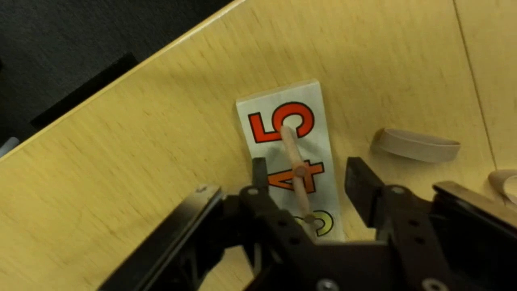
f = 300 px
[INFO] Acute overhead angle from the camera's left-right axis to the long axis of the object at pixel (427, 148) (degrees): 9 degrees
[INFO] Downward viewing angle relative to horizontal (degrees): 63 degrees
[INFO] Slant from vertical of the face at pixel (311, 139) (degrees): 86 degrees
